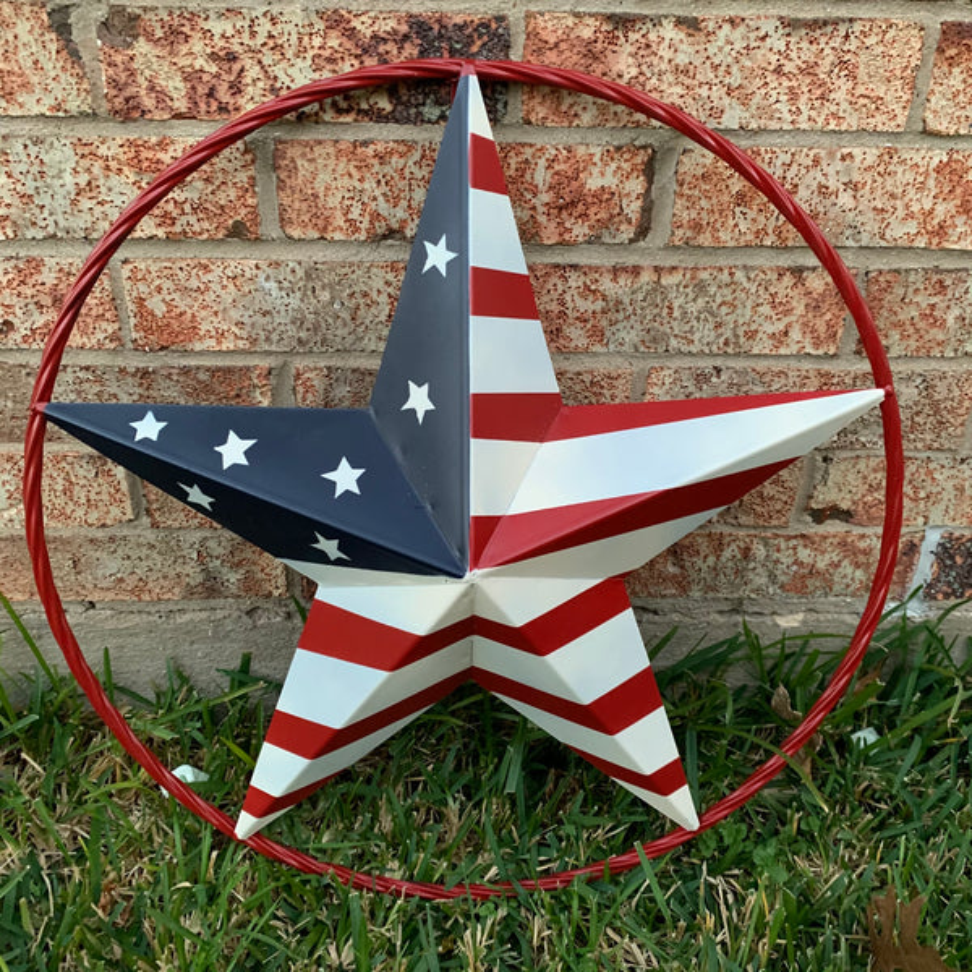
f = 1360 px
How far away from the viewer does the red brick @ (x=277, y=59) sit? 0.715 m
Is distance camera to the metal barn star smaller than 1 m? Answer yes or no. Yes
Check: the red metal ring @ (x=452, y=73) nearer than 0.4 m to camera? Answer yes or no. No
